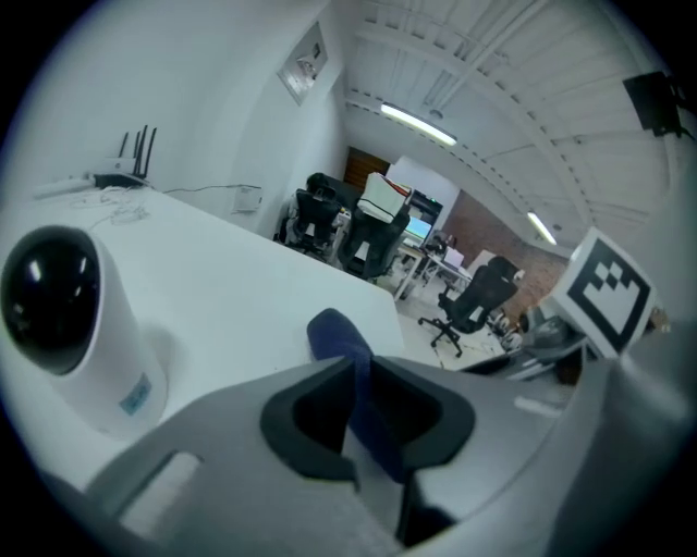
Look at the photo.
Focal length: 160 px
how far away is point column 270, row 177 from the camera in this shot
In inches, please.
Roughly 46.0 in

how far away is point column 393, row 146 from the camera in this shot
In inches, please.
Roughly 107.8 in

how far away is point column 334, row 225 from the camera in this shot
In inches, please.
Roughly 73.8 in

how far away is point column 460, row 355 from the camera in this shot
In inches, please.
Roughly 62.0 in

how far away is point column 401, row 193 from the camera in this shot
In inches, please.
Roughly 43.0 in

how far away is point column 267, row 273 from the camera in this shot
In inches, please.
Roughly 9.5 in

